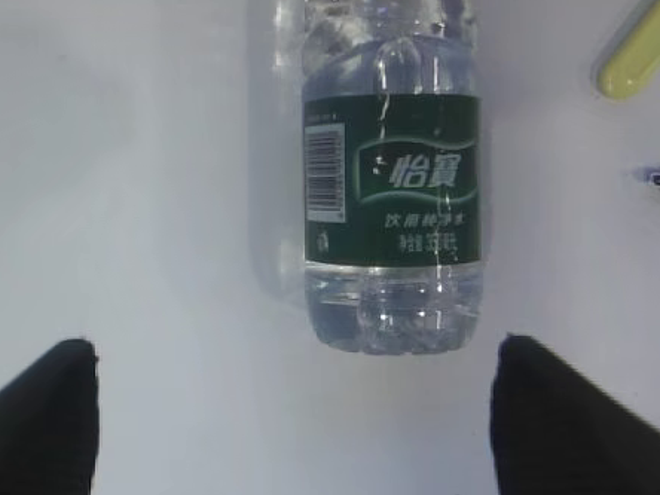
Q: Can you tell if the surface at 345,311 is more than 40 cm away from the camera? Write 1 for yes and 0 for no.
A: 0
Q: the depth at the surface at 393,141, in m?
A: 0.225 m
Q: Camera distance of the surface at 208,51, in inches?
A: 10.6 in
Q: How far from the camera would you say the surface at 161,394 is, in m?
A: 0.283 m
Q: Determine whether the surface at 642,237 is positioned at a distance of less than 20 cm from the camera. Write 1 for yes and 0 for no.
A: 0
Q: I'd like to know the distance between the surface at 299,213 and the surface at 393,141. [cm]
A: 6.7 cm
